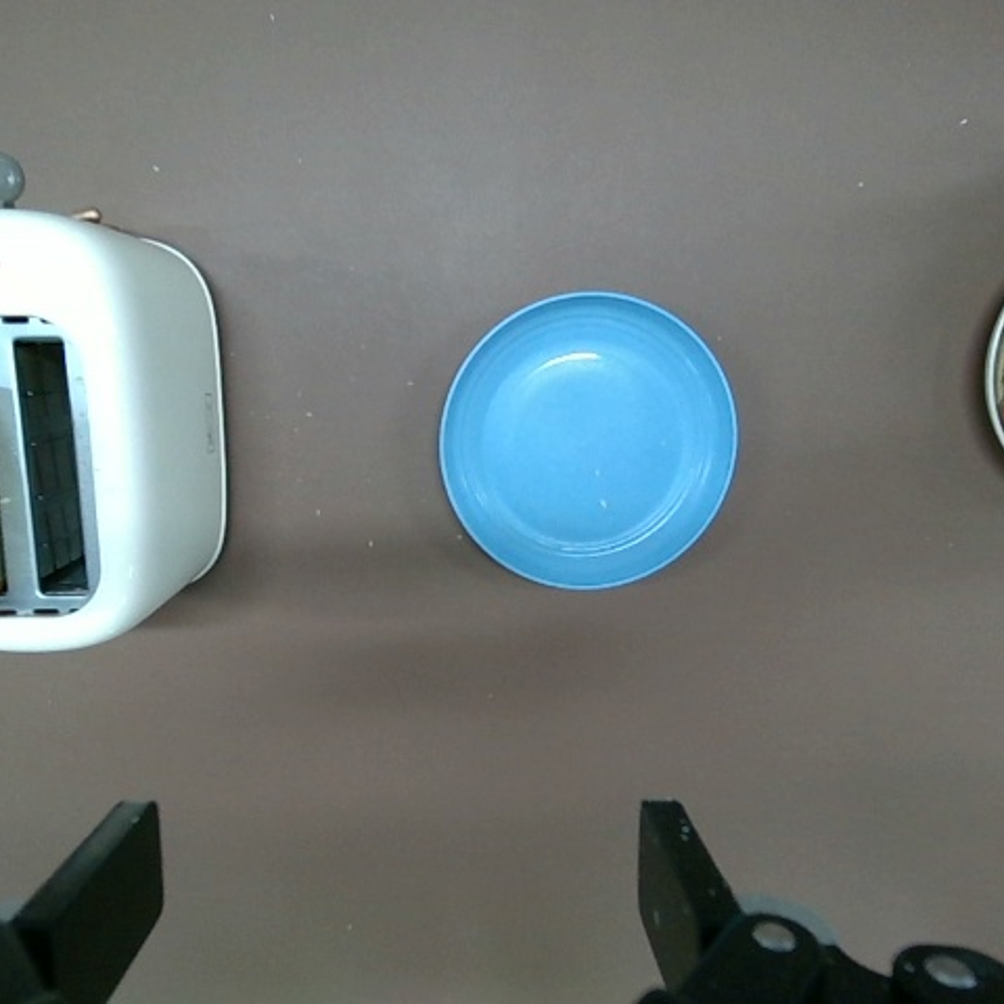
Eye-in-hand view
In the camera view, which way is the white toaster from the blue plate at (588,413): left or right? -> Left
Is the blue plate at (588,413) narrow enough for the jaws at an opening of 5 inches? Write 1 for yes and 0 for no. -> 0
